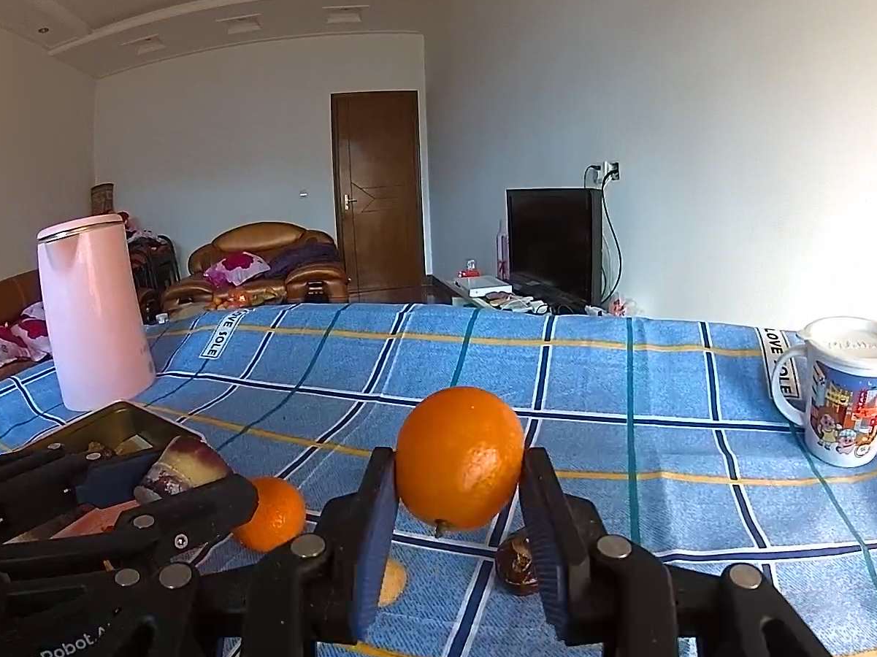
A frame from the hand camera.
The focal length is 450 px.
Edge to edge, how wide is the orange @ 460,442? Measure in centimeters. 3.2 cm
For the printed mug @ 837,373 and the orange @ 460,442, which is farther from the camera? the printed mug
